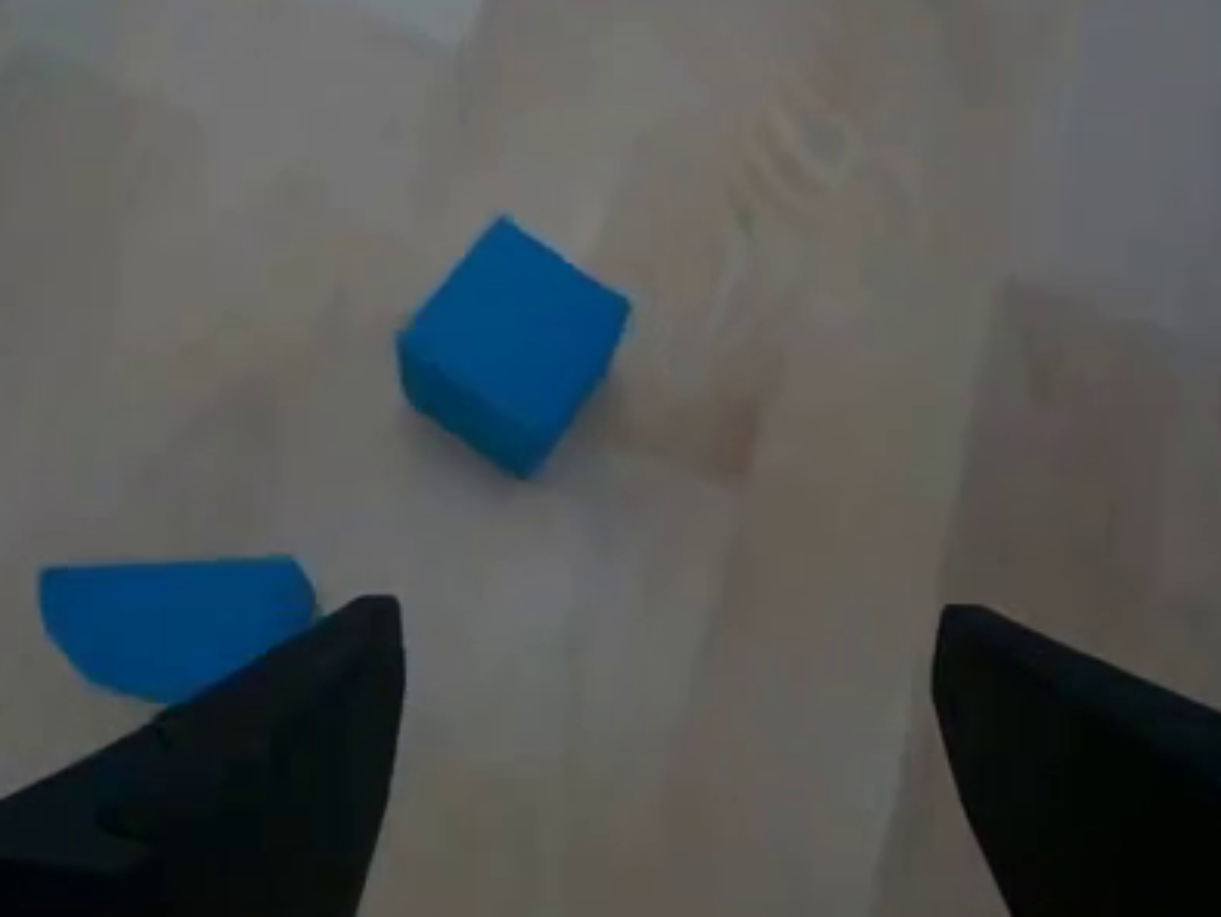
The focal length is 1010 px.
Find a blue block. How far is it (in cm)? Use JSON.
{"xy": [512, 333], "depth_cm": 17.1}
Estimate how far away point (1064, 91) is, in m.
0.237
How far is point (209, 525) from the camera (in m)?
0.185
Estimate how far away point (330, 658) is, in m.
0.089
